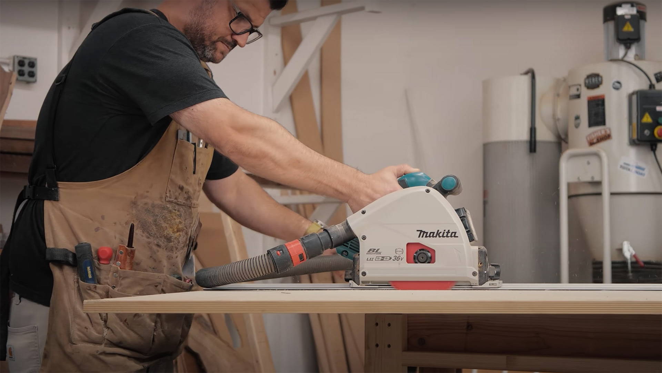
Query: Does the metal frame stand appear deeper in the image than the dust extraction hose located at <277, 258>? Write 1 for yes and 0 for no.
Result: 1
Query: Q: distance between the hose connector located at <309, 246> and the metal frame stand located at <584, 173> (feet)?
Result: 6.5
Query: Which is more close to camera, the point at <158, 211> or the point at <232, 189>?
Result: point at <158, 211>
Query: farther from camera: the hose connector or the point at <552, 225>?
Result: point at <552, 225>
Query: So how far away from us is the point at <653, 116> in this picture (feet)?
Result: 11.8
